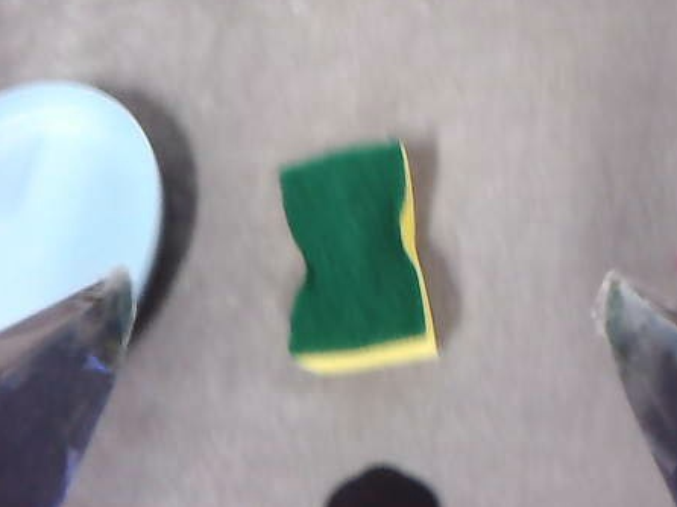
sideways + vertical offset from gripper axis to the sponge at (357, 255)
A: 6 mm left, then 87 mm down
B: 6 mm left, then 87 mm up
A
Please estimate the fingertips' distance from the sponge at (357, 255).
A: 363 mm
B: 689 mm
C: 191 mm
C
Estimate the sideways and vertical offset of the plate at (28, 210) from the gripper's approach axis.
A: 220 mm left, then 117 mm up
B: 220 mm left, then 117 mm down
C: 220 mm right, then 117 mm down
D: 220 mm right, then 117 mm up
B
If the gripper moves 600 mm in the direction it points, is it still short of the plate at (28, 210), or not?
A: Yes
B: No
B
